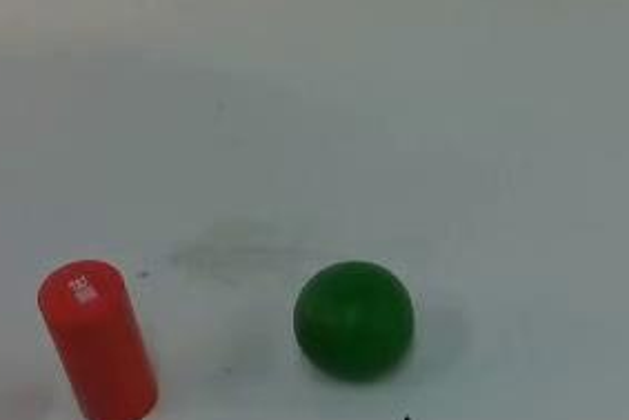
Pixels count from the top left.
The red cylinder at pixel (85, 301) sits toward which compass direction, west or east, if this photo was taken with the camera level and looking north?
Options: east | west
west
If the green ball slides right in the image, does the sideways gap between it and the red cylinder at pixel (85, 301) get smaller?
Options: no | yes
no
